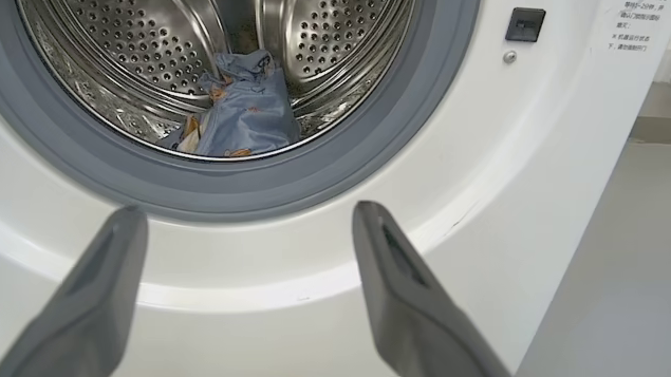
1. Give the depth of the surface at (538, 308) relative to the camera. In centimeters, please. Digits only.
49.2
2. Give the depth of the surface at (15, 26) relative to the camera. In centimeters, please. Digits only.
32.0
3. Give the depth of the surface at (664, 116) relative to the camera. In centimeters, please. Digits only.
124.1
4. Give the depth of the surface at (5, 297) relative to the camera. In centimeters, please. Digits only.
39.5
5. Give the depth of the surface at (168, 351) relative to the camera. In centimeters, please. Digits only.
46.1
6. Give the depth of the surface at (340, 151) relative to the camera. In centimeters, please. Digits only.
38.7
